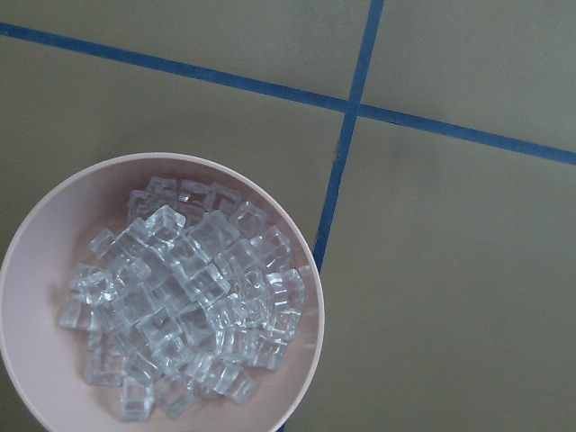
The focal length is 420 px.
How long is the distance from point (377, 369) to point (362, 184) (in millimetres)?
157

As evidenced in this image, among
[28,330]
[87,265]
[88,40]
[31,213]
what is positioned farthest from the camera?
[88,40]

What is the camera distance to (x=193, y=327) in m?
0.30

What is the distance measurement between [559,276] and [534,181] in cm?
8.4

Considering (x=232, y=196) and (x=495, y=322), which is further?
(x=495, y=322)

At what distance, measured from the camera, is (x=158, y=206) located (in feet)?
0.99

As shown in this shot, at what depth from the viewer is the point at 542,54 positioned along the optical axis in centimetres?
34.0

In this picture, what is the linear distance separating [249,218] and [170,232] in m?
0.06

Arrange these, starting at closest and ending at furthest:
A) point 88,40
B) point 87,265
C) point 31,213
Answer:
point 31,213 < point 87,265 < point 88,40

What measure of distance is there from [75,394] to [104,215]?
12.6cm

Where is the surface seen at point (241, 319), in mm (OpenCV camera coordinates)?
(-34, 75, 299)

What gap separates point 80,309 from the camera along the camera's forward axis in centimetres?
30.1

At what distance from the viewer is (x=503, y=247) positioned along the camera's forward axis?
349mm

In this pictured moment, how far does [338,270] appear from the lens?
0.35 metres

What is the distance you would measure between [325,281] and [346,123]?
13.2 centimetres

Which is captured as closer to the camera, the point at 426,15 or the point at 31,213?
the point at 31,213

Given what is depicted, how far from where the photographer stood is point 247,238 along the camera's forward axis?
295 mm

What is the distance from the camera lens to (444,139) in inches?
13.54

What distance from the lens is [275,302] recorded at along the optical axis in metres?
0.30

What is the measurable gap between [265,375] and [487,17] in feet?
1.09

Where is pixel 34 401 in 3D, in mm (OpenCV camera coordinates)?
(-158, 116, 257)

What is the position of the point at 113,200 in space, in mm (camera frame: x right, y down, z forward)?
(-126, -10, 299)

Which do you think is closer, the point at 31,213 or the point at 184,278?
the point at 31,213
